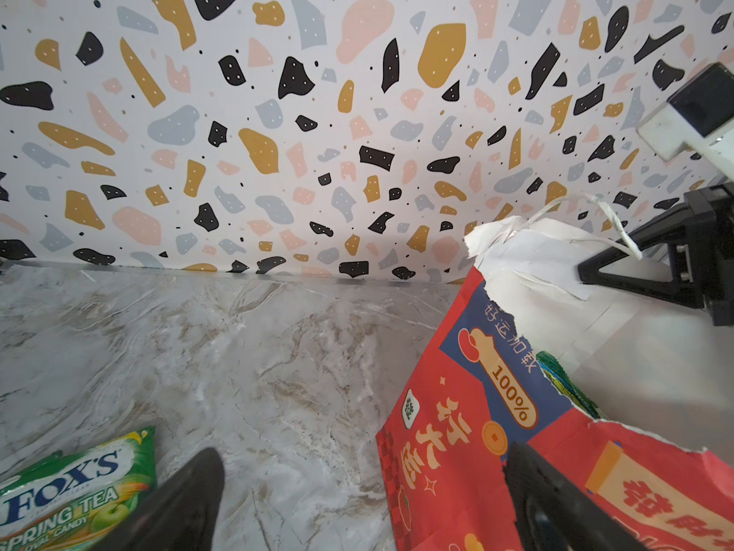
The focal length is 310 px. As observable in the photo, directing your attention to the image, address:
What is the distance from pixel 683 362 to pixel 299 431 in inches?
14.24

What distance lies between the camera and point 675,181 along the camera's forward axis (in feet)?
1.938

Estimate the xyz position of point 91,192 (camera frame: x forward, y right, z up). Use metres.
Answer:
(0.403, -0.356, 0.100)

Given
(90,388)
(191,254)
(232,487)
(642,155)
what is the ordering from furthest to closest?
(642,155)
(191,254)
(90,388)
(232,487)

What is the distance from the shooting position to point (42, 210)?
15.85 inches

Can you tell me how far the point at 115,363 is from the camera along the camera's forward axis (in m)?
0.352

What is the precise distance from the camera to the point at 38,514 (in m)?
0.227

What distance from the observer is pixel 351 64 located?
37.8 cm

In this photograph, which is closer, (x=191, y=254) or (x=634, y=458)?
(x=634, y=458)

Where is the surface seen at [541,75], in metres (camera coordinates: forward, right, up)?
(0.432, 0.238, 0.254)

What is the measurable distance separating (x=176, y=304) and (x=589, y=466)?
18.59 inches

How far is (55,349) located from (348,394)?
1.125 ft

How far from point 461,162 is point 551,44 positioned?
16.5cm

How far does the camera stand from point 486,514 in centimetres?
19.8

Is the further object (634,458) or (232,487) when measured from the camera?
(232,487)

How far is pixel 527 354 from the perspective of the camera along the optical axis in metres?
0.182

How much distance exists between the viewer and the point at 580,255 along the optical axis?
0.899ft

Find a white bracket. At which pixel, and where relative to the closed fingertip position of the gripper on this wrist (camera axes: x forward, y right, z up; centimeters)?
(717,143), offset (10.2, 21.6, 13.1)
